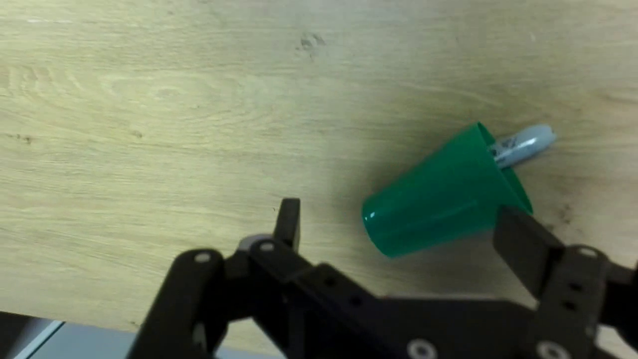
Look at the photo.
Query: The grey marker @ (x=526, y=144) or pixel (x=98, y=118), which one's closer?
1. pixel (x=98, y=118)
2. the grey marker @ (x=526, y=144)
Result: 2
